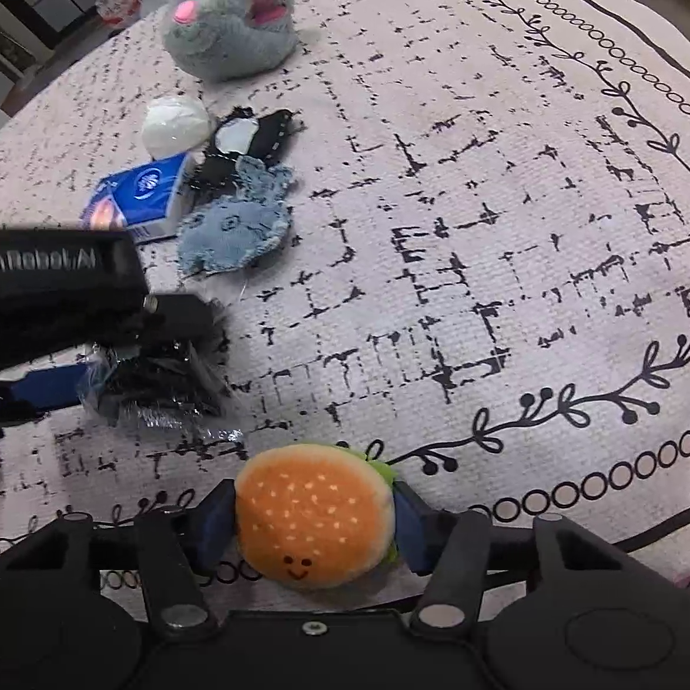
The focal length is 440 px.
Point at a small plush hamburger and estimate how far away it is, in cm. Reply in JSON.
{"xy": [316, 523], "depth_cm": 11.5}
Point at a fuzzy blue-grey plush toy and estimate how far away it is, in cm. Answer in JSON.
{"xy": [214, 37], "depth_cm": 20.4}
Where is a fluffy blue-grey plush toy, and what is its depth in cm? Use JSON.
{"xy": [228, 233], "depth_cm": 18.6}
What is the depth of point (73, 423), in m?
0.20
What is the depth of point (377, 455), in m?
0.15
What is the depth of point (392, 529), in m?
0.12
